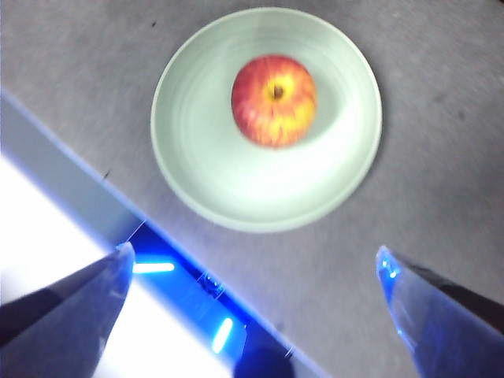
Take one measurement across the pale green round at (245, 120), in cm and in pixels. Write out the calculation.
Physical size ≈ 20.2 cm
Edge pixels: (150, 120), (382, 120)
Apparent size = 382 − 150 = 232 px
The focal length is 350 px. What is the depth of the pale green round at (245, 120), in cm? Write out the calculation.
Distance = focal length × physical size ÷ apparent size = 350 × 20.2 ÷ 232 = 30.5 cm
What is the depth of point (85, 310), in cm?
9.5
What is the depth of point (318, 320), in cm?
31.2
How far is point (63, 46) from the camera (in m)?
0.36
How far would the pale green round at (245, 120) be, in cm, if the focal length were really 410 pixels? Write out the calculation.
Distance = focal length × physical size ÷ apparent size = 410 × 20.2 ÷ 232 = 35.7 cm
